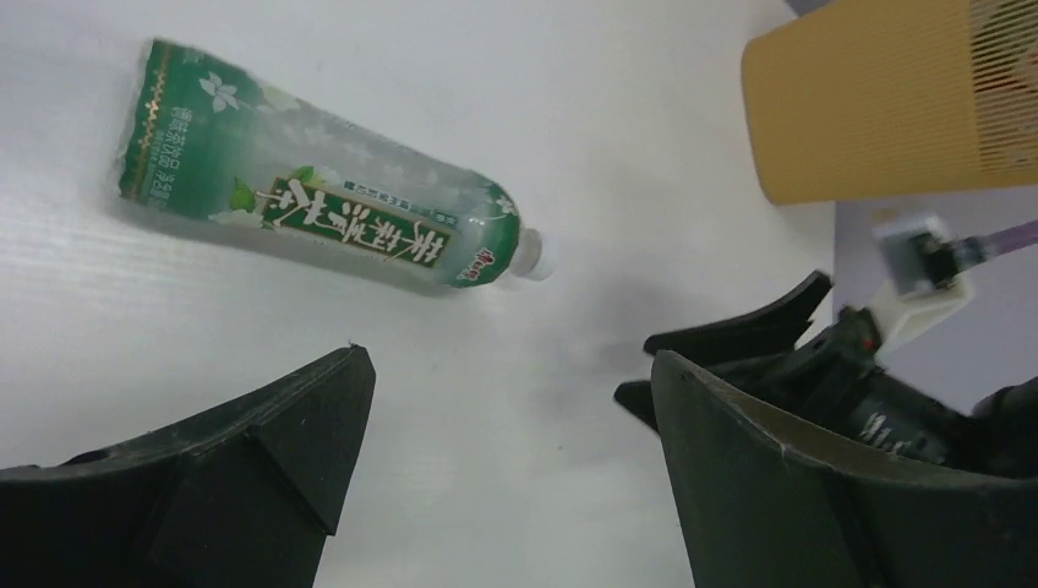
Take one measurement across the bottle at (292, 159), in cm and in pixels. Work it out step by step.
True size ~ 17.2 cm
Edges: (132, 117), (520, 220)
Size in the image = sqrt((520 - 132)**2 + (220 - 117)**2) = 401 px
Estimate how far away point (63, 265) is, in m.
0.213
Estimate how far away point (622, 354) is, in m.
0.443
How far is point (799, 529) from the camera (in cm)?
6.7
